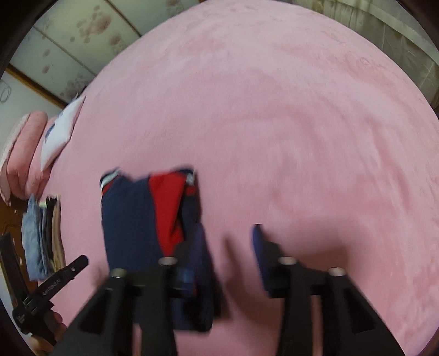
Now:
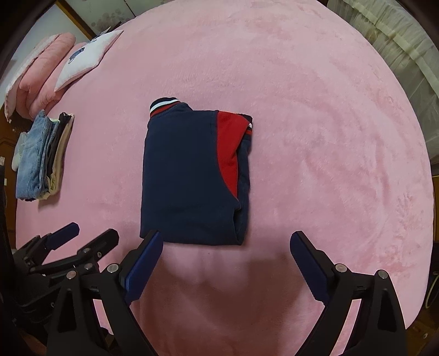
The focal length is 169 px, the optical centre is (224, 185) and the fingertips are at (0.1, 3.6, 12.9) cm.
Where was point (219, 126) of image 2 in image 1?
[154, 194]
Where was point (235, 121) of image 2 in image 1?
[168, 184]
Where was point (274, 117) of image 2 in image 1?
[220, 155]
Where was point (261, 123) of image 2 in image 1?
[205, 169]
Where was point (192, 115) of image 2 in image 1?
[128, 191]
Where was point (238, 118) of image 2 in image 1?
[170, 180]
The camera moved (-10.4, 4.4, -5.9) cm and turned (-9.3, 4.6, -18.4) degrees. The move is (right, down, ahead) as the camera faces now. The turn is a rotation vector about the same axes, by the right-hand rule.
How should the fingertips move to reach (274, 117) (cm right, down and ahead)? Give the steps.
Match in image 1: (220, 155)
Lens distortion: too large to triangulate
Estimated depth ≈ 30.4 cm
Right of the camera ≈ 10.0 cm
Down from the camera ≈ -13.5 cm
From the fingertips = (right, down, depth) - fingertips = (10.0, -13.5, 30.4) - (0.1, 3.6, 12.9) = (9.9, -17.1, 17.5) cm
Between the fingers? no
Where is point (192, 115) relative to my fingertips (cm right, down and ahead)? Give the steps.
Match in image 1: (128, 191)
Lens distortion: too large to triangulate
Estimated depth ≈ 26.8 cm
Right of the camera ≈ -5.4 cm
Down from the camera ≈ -12.1 cm
From the fingertips = (right, down, depth) - fingertips = (-5.4, -12.1, 26.8) - (0.1, 3.6, 12.9) = (-5.5, -15.7, 13.9) cm
Between the fingers? no
